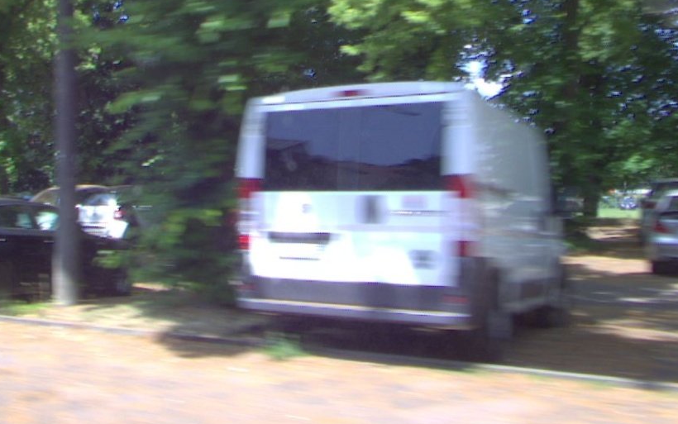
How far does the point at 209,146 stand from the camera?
8426 mm

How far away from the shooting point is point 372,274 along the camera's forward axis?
6605 millimetres

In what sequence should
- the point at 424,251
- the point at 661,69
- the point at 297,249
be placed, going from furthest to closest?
the point at 661,69 → the point at 297,249 → the point at 424,251

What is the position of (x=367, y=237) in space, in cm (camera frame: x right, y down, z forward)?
(21, 20, 662)

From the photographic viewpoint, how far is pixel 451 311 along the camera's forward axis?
624cm

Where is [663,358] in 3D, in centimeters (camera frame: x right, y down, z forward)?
(288, 127, 789)

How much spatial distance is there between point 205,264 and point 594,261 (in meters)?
10.5

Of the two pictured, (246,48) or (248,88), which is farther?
(248,88)

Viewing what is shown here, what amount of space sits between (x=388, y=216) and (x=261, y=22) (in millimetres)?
2089

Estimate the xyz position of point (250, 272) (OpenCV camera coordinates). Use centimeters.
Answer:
(-76, 50, 694)

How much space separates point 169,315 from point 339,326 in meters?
2.06

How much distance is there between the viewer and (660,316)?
10637mm

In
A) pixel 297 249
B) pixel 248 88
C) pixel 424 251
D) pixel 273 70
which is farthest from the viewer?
pixel 248 88

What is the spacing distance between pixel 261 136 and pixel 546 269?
357 centimetres

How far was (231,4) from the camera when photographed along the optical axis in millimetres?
7112

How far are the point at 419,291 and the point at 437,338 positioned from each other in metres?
0.88

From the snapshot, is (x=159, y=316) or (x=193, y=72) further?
(x=159, y=316)

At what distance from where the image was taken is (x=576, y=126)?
57.0 ft

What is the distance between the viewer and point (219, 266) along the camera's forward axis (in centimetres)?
836

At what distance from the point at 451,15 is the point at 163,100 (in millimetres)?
11115

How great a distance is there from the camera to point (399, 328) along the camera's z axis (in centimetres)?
723

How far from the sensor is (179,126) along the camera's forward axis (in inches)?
330

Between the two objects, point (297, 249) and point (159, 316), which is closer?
point (297, 249)
